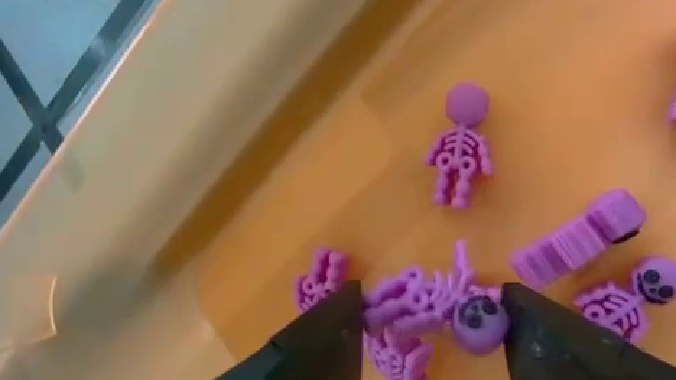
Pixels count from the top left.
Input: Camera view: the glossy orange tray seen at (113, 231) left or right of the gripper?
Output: left
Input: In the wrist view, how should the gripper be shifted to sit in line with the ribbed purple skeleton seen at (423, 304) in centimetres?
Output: left by 0.2 cm, down by 0.5 cm
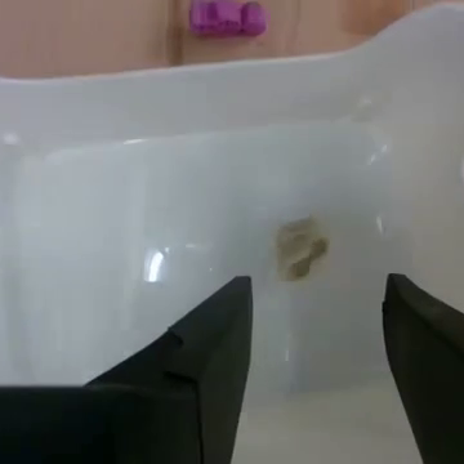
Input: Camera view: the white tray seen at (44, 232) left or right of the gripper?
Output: left
